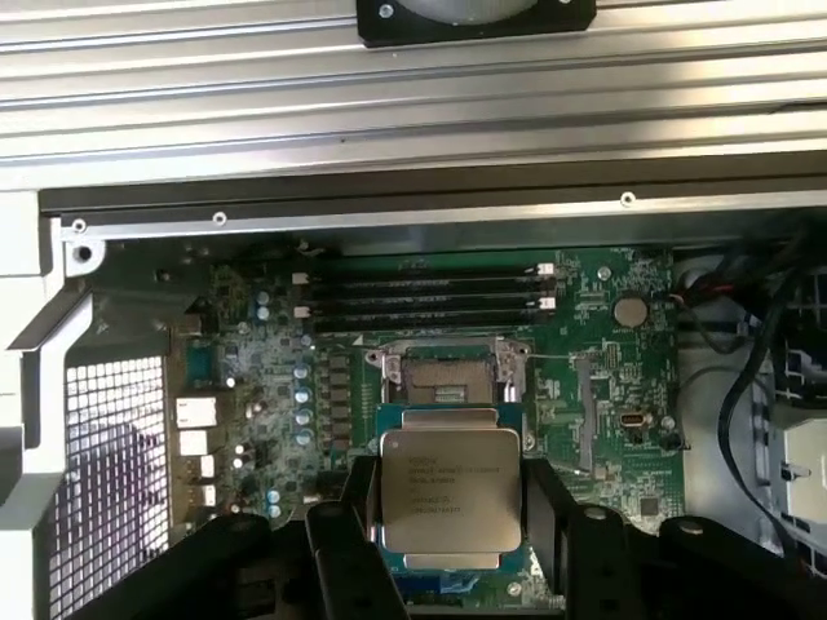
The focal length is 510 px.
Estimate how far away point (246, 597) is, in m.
0.092
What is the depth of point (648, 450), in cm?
31.8
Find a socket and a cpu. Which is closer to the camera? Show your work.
Socket: pixel (446, 375), depth ≈ 31.7 cm
Cpu: pixel (449, 488), depth ≈ 13.7 cm
Comparison: 13.7 < 31.7
Closer to the camera: cpu
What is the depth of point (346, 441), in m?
0.320
